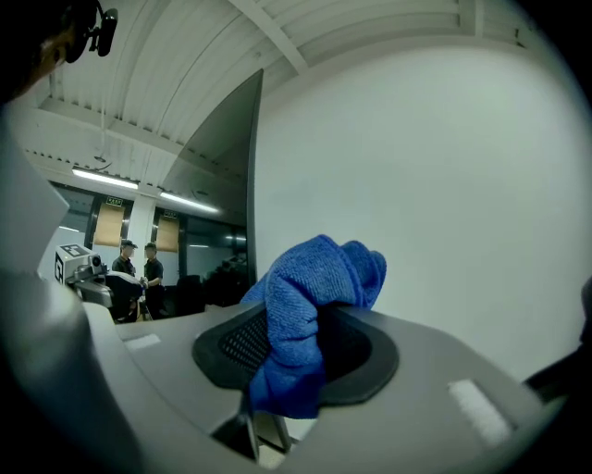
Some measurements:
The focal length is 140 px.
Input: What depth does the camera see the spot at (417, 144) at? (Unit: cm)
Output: That's 37.2 cm.
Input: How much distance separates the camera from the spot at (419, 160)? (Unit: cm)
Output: About 36.8 cm from the camera.
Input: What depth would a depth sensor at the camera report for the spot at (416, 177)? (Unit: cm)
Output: The spot at (416, 177) sits about 37.2 cm away.
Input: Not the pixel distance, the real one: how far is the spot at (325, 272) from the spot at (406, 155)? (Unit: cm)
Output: About 58.3 cm.
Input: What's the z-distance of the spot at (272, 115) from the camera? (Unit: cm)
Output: I'd estimate 86.7 cm.
